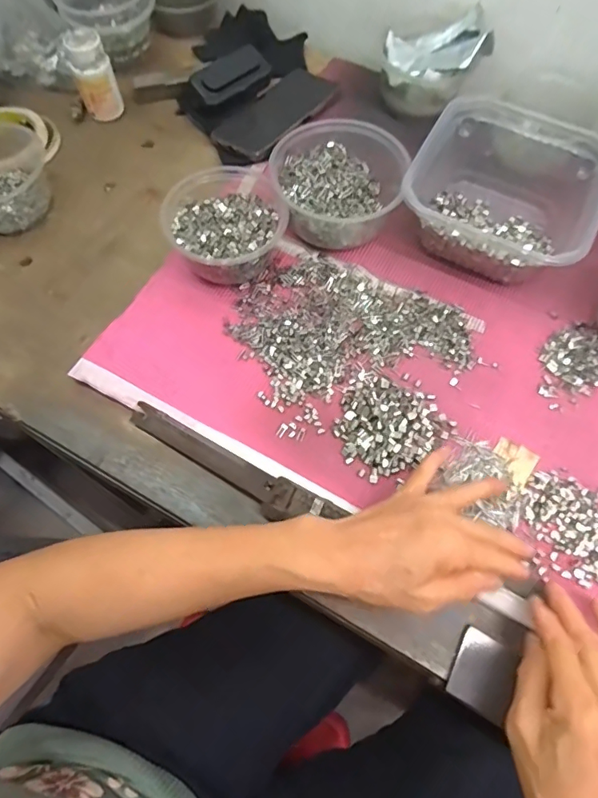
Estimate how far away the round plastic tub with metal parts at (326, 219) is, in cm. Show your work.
Opposite edges: (268, 164), (410, 164)
Real size ~ 14.5 cm
Size in the image = 410 - 268 = 142 px
Focal length ~ 500 px
Depth = focal length * real size / size in the image = 500 * 14.5 / 142 = 51.1 cm
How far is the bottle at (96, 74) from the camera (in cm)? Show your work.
Opposite edges: (72, 28), (113, 121)
Real size ~ 11.9 cm
Size in the image = sqrt((113 - 72)**2 + (121 - 28)**2) = 102 px
Depth = focal length * real size / size in the image = 500 * 11.9 / 102 = 58.3 cm
